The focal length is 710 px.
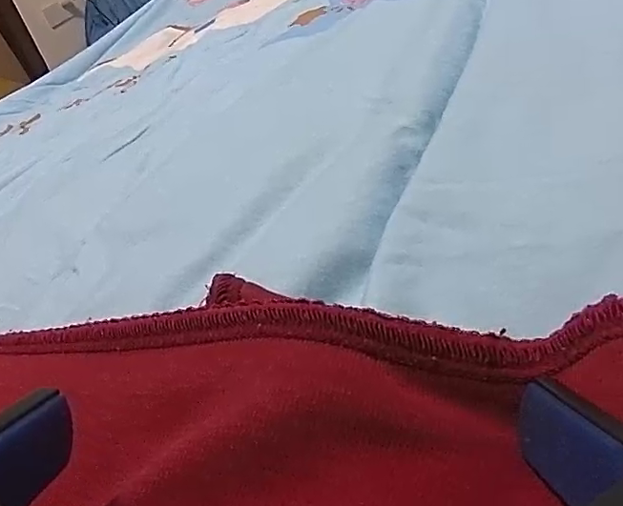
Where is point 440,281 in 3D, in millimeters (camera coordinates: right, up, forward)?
(37, -8, 200)

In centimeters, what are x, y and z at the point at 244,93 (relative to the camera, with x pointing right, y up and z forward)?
(-4.9, 11.6, 50.6)

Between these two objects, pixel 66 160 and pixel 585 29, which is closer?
pixel 585 29

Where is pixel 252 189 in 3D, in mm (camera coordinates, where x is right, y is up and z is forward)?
(-28, 30, 330)

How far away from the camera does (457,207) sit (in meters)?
0.230

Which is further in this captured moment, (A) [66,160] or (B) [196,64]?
(B) [196,64]

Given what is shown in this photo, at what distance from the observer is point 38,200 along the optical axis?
544mm

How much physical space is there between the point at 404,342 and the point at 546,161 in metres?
0.107

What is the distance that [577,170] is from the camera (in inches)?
8.37

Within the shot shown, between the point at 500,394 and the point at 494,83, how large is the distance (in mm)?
195

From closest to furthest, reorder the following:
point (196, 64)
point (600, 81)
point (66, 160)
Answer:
point (600, 81), point (66, 160), point (196, 64)

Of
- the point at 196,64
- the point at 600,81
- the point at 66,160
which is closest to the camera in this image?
the point at 600,81

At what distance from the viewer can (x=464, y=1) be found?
0.440m

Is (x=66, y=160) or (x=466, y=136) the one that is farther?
(x=66, y=160)

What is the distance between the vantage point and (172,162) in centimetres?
43.8

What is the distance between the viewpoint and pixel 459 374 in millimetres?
147

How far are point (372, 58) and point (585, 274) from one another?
0.286 meters

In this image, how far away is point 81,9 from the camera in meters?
2.777

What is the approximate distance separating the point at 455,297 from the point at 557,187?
0.053 meters

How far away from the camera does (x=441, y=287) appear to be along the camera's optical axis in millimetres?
198

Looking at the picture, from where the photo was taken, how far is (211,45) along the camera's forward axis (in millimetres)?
897

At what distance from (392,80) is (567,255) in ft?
0.688

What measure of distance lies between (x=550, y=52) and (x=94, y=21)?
2818mm
